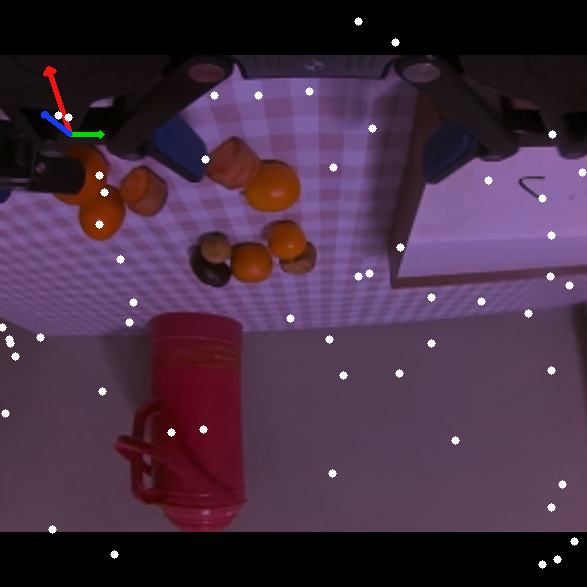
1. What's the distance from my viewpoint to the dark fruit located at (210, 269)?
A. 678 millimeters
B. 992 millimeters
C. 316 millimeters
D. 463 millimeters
C.
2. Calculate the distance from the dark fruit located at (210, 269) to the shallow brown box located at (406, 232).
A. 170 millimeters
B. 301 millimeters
A.
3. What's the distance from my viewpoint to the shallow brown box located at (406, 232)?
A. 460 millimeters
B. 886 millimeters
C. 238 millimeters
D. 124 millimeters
C.
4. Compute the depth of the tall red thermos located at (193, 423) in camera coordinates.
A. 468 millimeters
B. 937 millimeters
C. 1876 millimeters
A.
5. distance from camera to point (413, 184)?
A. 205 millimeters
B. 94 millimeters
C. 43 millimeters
A.
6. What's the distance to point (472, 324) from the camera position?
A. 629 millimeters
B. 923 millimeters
A.
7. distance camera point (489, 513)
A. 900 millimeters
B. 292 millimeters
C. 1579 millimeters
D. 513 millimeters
D.
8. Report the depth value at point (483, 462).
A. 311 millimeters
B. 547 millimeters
B.
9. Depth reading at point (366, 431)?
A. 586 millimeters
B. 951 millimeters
A.
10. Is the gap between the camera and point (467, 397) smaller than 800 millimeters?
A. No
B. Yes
B.
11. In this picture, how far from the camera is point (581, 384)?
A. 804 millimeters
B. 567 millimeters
B.
